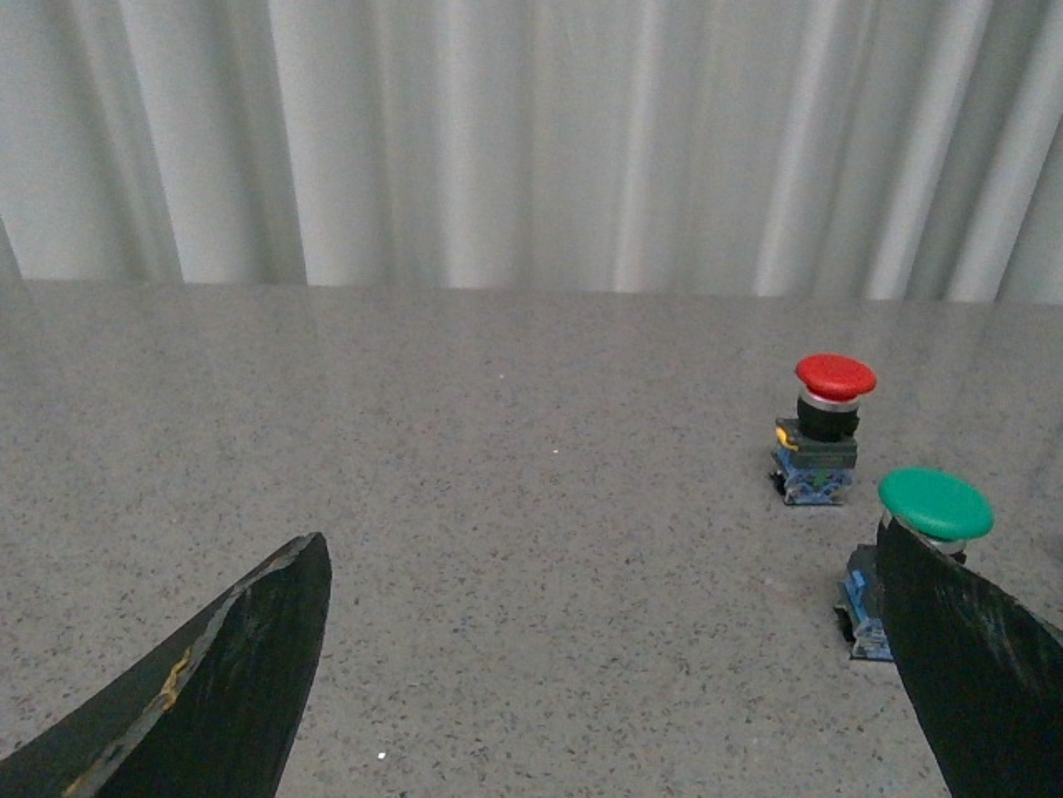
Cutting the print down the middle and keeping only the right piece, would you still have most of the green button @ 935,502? Yes
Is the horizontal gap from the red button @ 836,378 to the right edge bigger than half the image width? No
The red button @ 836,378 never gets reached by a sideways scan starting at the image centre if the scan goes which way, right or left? Left
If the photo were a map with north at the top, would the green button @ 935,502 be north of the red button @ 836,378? No
